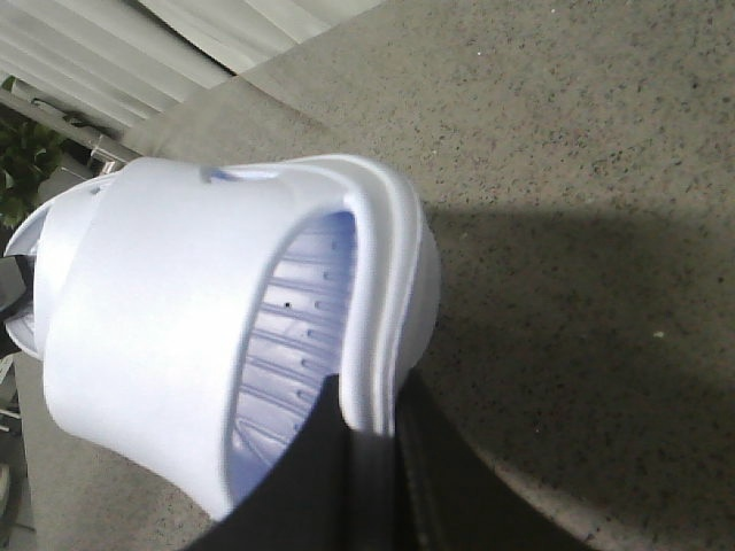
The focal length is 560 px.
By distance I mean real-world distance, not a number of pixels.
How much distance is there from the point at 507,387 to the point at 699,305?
7.9cm

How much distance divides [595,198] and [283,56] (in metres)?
0.544

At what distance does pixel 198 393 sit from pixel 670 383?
15.1 centimetres

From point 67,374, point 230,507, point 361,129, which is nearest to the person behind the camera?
point 230,507

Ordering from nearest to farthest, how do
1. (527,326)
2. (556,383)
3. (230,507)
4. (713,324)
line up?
(230,507)
(713,324)
(556,383)
(527,326)

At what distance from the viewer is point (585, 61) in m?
0.283

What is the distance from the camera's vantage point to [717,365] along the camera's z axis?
0.179m

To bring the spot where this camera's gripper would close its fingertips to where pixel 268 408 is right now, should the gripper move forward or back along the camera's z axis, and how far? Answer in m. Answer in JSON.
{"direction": "forward", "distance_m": 0.034}

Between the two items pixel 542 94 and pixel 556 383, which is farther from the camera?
pixel 542 94

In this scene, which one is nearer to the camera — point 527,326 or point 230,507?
point 230,507

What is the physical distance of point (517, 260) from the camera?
26.0 cm

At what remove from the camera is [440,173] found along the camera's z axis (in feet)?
1.101

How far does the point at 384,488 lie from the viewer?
0.285 ft

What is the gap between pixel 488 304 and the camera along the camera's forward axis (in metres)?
0.262

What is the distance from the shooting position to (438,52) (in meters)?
0.400

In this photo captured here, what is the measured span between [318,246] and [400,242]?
4.9 cm

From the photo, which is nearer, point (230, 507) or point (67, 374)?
point (230, 507)

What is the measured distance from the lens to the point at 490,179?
0.298m

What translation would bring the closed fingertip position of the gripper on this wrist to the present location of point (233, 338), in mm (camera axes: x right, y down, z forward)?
(-30, -16, 4)

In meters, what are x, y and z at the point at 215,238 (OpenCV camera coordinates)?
(-0.038, -0.006, 0.135)

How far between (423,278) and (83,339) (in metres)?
0.089

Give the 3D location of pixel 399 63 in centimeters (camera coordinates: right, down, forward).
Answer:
(2.1, -15.6, 44.0)

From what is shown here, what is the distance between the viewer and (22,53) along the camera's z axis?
1149 mm

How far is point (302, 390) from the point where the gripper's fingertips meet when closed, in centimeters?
3.6

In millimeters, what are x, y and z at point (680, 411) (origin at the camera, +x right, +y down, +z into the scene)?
(98, 47, 181)

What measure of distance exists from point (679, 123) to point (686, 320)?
85 mm

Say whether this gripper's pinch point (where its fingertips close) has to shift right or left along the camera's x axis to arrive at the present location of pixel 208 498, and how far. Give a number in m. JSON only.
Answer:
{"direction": "left", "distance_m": 0.037}
